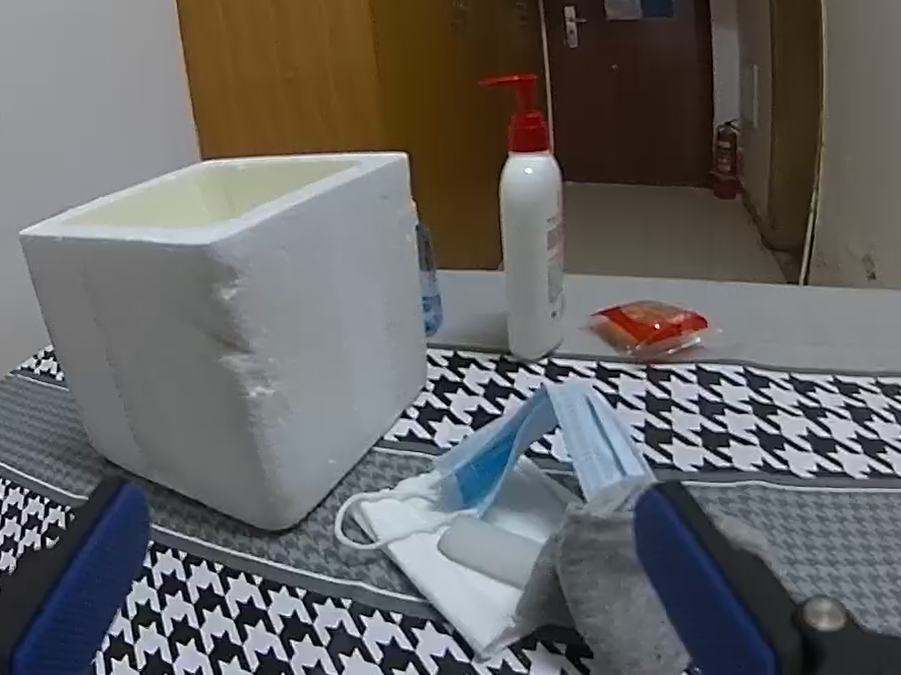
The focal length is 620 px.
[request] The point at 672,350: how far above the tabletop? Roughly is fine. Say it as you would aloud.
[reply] zero centimetres
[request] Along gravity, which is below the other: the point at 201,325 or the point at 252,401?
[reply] the point at 252,401
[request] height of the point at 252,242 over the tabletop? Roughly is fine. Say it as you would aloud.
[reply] fifteen centimetres
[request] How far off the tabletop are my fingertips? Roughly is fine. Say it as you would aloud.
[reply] fourteen centimetres
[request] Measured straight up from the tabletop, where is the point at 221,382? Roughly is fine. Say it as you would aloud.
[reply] nine centimetres
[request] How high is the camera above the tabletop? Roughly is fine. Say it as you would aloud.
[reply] twenty-three centimetres
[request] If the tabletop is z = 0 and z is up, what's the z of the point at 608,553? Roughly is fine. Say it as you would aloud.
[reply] six centimetres
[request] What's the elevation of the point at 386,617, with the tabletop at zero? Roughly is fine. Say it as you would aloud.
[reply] zero centimetres
